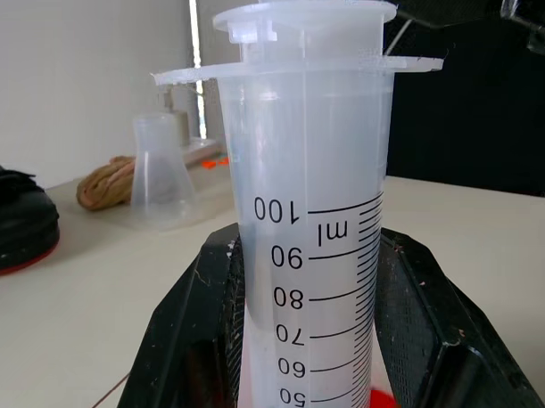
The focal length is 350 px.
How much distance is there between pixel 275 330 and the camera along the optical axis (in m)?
0.084

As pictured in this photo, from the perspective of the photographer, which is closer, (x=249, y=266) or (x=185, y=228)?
(x=249, y=266)

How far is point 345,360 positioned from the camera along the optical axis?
86 mm

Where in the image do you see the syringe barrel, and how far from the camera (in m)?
[312,214], 0.071 m

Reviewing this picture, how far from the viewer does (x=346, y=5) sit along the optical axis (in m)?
0.065

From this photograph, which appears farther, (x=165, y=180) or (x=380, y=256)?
(x=165, y=180)

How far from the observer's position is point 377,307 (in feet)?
0.292

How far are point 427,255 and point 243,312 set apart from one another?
43mm

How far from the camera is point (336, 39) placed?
2.61 inches

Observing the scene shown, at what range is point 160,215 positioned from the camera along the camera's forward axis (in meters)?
0.423

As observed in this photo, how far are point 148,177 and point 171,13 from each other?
27.95 inches

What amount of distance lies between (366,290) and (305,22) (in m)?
0.059

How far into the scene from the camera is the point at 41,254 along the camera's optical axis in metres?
0.358

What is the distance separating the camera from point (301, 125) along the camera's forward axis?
0.068 m

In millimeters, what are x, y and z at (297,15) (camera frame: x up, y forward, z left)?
(35, 65, -5)

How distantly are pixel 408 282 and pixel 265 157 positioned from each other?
0.038 m

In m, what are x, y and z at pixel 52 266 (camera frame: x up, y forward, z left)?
(-0.063, 0.349, 0.221)

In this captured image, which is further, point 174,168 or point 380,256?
point 174,168
